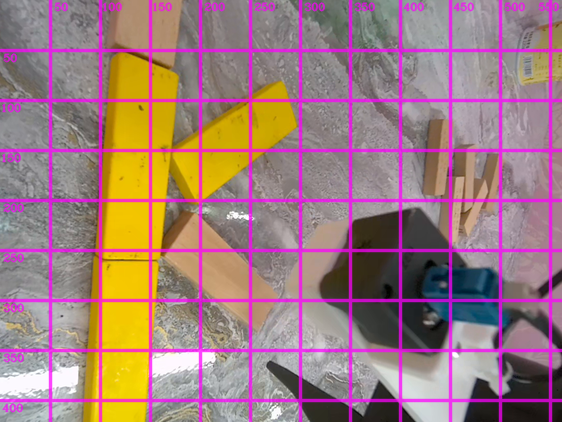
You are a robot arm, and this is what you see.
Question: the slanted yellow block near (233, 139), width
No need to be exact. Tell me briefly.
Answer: Best guess: 0.03 m.

